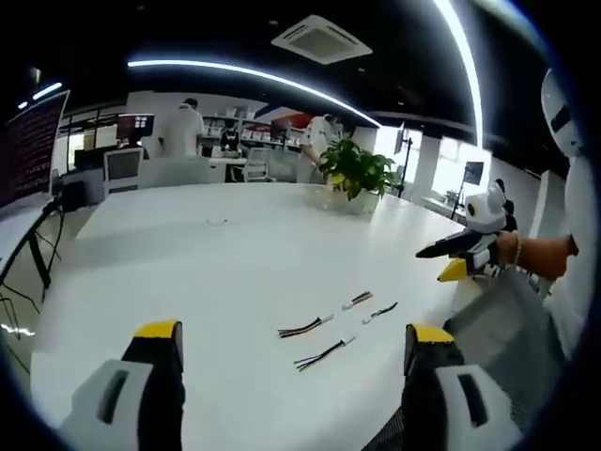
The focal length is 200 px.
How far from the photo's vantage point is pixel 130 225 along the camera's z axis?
0.431m

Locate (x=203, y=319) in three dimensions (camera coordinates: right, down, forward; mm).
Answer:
(-133, 122, 235)

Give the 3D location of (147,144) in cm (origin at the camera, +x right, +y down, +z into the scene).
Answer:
(-241.4, -140.5, 225.4)

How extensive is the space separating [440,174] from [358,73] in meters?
2.899

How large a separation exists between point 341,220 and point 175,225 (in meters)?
0.580

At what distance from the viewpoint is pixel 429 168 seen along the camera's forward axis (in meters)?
3.832

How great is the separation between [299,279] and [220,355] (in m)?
0.207

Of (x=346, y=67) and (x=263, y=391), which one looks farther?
(x=346, y=67)

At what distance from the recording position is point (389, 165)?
755 mm

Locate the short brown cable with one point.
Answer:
(357, 299)

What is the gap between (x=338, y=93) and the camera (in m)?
3.805

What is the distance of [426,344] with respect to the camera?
72 mm

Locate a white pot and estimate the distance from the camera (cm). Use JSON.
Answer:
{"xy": [362, 204], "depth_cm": 81.2}

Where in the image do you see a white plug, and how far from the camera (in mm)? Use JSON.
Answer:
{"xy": [323, 354], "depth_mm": 218}

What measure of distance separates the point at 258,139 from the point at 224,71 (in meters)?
2.001

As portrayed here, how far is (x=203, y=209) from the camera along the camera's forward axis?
63.4 cm

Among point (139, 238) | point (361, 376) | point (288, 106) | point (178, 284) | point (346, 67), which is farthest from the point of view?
point (288, 106)

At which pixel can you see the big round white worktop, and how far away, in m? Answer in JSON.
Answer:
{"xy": [187, 255], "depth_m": 0.371}

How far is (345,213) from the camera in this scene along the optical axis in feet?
2.788

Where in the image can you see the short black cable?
[380,311]

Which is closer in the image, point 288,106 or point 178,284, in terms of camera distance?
point 178,284

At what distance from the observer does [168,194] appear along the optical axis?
770 millimetres
